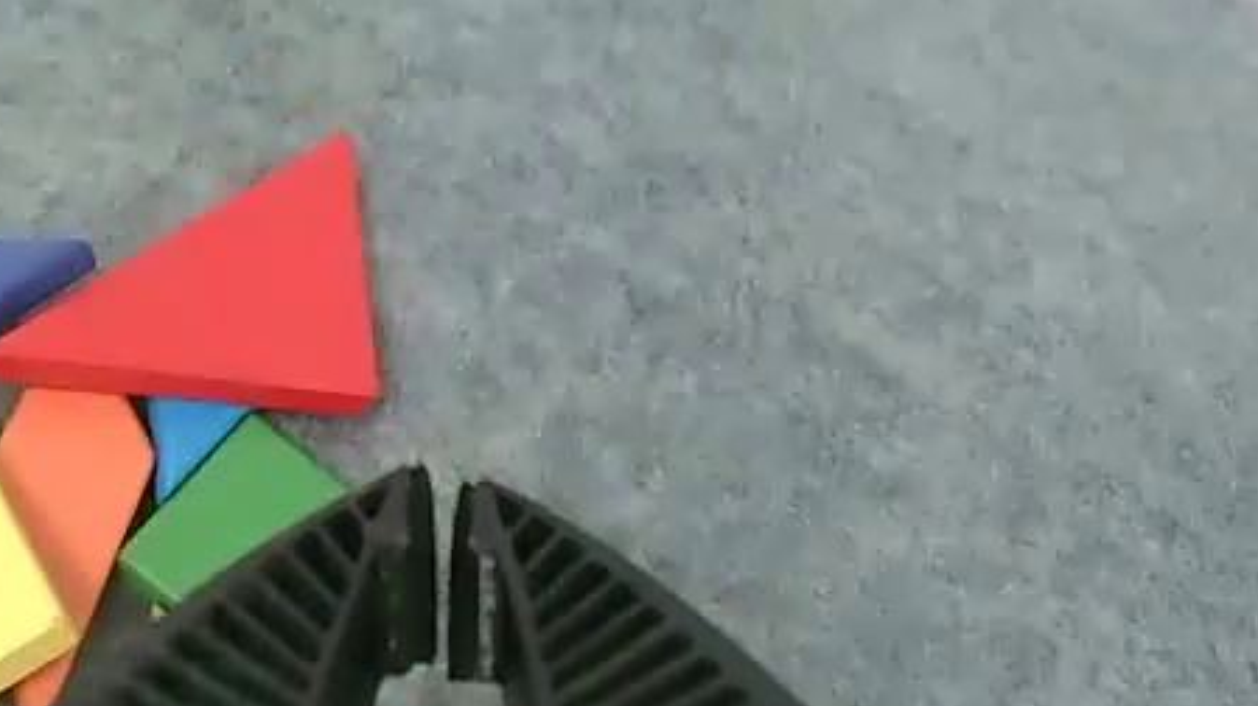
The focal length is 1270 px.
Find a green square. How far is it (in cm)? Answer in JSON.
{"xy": [256, 483], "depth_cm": 22.2}
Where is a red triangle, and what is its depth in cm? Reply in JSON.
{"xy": [245, 306], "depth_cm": 23.8}
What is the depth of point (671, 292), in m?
0.28
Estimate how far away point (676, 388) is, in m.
0.27
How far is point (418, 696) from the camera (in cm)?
21.9
